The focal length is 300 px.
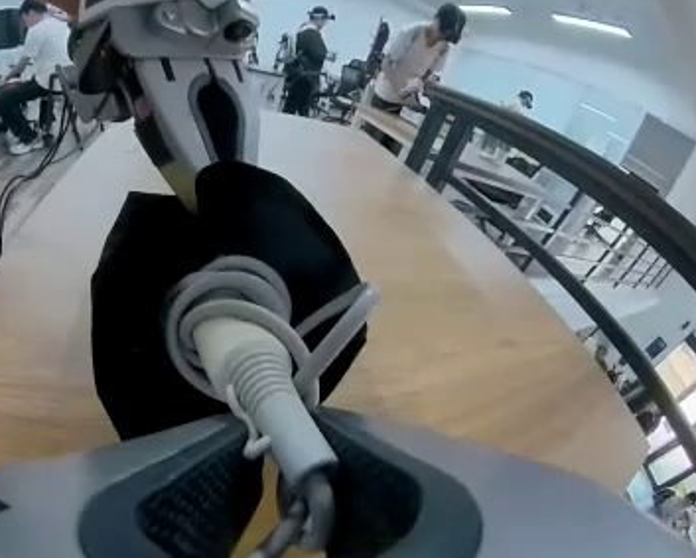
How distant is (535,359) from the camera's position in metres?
0.380

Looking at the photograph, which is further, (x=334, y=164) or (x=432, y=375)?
(x=334, y=164)

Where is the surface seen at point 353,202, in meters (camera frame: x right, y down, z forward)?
(0.013, -0.140, 0.540)

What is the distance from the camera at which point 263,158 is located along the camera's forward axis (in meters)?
0.561

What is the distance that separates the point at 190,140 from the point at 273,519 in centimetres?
23.4

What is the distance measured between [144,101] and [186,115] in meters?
0.024

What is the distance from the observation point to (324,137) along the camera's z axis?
0.836 m

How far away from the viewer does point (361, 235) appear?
454 mm

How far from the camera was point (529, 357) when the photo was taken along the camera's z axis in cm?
37.9

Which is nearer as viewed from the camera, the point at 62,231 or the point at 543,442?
the point at 62,231

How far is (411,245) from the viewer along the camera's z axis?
0.487m

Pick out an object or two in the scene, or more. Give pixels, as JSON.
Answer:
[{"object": "bag", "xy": [174, 288]}]

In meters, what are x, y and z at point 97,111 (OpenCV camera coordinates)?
(-0.167, -0.117, 0.142)

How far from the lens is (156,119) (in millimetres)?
125

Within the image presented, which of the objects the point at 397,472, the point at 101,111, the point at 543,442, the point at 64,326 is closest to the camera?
the point at 397,472

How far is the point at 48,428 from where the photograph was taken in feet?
0.393

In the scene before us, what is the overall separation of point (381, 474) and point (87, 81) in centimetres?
22.2

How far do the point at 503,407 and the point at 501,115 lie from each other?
72.0 cm
